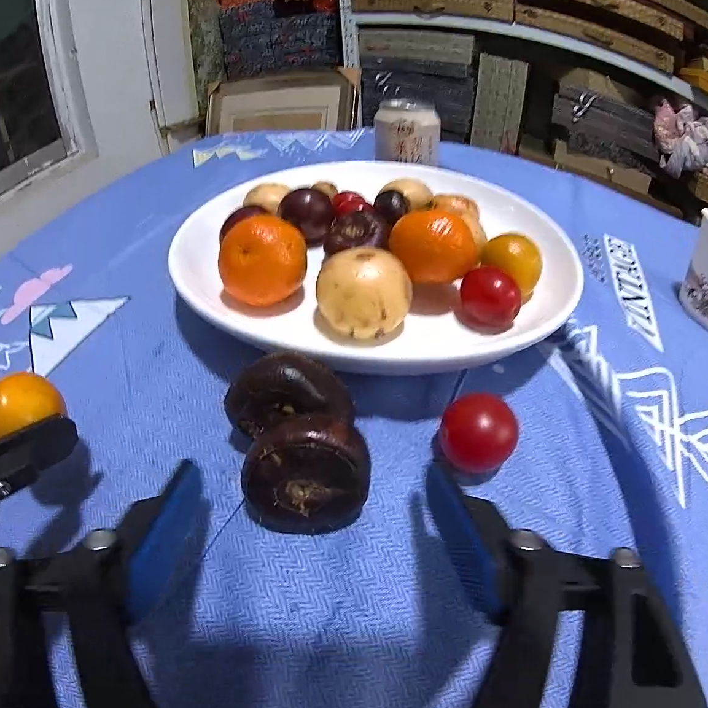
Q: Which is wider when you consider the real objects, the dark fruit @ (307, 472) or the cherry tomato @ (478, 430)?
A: The dark fruit.
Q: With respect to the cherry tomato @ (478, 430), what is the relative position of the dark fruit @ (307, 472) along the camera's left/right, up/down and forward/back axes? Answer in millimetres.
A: 60mm left, 10mm down and 11mm back.
